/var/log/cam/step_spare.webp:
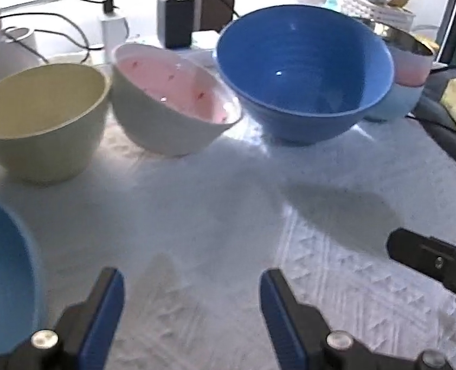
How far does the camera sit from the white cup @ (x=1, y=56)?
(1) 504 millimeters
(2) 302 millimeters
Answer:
(2)
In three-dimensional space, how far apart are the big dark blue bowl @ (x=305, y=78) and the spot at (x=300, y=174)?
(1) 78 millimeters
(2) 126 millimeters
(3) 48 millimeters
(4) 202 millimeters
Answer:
(2)
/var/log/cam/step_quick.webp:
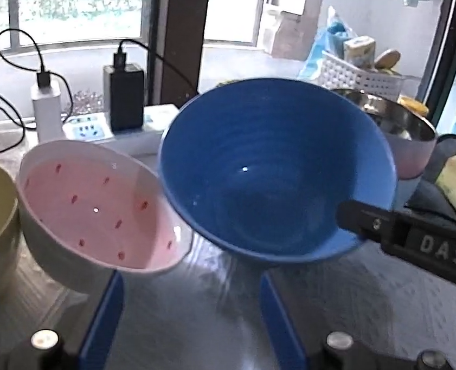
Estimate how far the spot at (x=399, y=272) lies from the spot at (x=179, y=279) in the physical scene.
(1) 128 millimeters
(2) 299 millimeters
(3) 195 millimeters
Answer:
(3)
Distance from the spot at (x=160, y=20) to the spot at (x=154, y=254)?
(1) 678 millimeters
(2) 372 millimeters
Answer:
(2)
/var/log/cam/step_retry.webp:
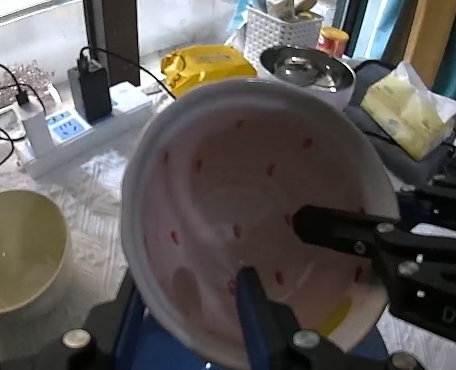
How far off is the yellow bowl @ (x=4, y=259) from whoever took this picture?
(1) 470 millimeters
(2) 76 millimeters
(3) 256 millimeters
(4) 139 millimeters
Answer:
(3)
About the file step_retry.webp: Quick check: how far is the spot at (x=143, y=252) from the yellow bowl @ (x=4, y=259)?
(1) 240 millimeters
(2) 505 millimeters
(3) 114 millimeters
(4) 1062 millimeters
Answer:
(1)
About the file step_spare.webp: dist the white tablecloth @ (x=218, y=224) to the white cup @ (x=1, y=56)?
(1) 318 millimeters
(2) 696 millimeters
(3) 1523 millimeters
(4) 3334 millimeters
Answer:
(1)
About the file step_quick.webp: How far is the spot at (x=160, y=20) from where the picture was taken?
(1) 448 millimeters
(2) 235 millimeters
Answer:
(1)
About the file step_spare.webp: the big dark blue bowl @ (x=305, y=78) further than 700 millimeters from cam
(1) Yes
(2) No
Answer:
(2)
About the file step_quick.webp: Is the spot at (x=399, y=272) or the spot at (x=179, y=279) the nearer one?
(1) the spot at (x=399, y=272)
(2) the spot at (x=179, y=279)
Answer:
(2)
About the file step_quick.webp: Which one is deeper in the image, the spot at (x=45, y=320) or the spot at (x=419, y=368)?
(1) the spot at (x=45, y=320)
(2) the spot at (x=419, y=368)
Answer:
(1)
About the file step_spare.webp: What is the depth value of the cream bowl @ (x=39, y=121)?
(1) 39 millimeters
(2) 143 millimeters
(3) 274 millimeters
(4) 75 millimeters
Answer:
(3)
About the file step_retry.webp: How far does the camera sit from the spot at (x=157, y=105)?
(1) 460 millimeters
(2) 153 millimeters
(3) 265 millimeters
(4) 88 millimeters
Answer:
(1)
